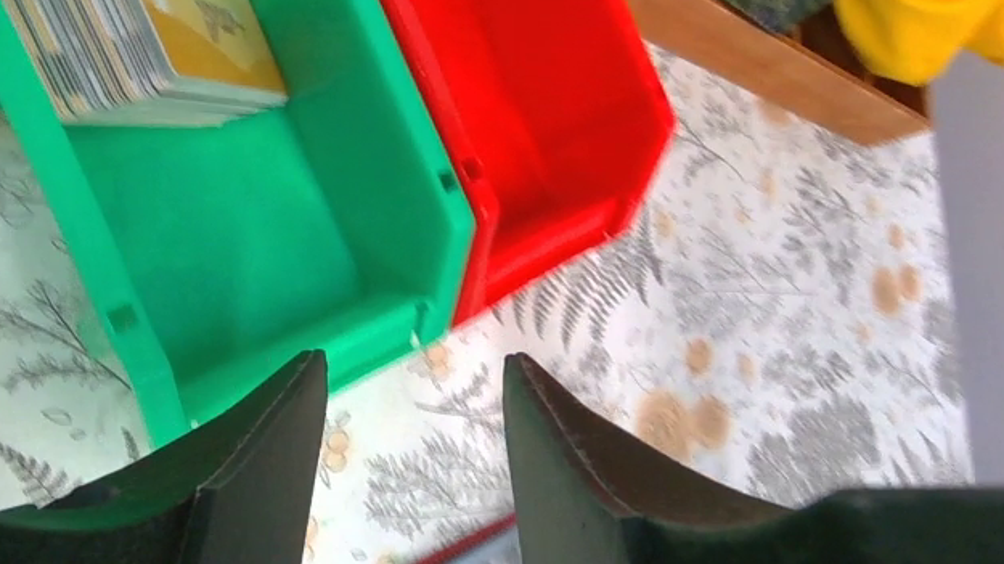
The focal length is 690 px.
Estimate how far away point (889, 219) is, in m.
0.553
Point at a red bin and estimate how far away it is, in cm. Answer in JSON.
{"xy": [513, 95], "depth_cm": 34.9}
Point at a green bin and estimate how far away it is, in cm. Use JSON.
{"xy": [272, 208], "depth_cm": 28.3}
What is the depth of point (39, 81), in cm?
17.6
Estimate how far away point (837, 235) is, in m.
0.510
